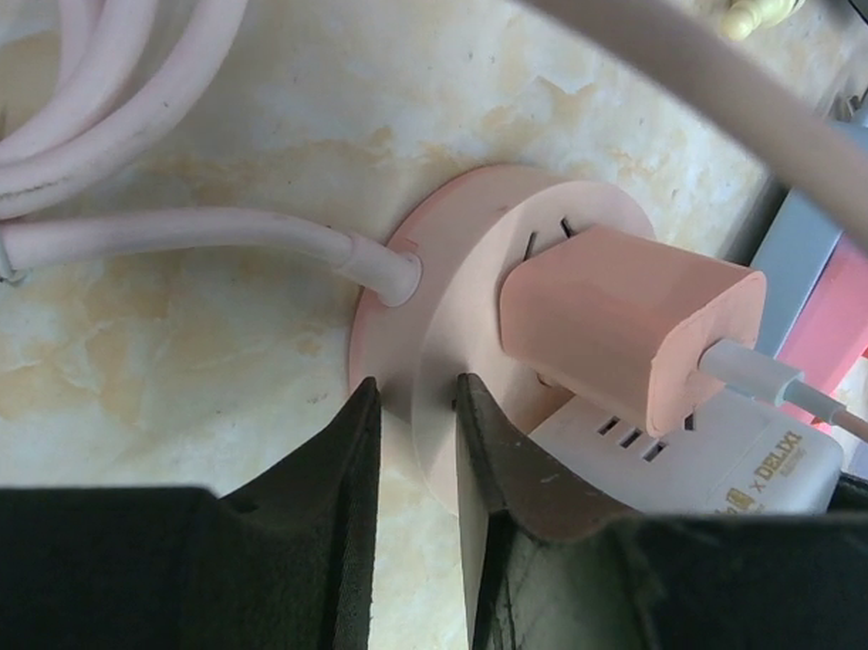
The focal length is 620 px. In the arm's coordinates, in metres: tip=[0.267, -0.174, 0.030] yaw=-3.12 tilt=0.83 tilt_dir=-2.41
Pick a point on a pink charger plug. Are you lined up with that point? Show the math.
Pink charger plug: at (617, 305)
Spot straight below the gripper: (420, 389)
Error right in the picture ≈ 0.020 m
Error up in the picture ≈ 0.029 m
Picture right, in the arm's axes = (cos(yaw), sin(yaw)) = (cos(-3.12), sin(-3.12)) = (-1.000, -0.022)
Picture up, in the arm's axes = (-sin(yaw), cos(yaw)) = (0.022, -1.000)
Move = error right × picture right + error up × picture up = 0.020 × (-1.000, -0.022) + 0.029 × (0.022, -1.000) = (-0.019, -0.029) m
Target = tip + move = (0.267, -0.174) + (-0.019, -0.029) = (0.248, -0.203) m
Length of the move = √((-0.019)² + (-0.029)²) = 0.035 m
Lined up (within 0.02 m)? 0.035 ≥ 0.02, so no
